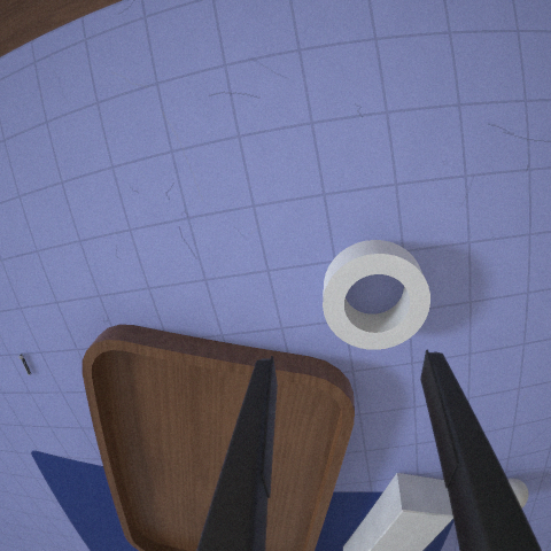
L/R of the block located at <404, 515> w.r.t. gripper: Right.
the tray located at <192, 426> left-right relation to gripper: Left.
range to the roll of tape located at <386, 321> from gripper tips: 10.2 centimetres.
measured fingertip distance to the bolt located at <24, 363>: 25.9 centimetres.
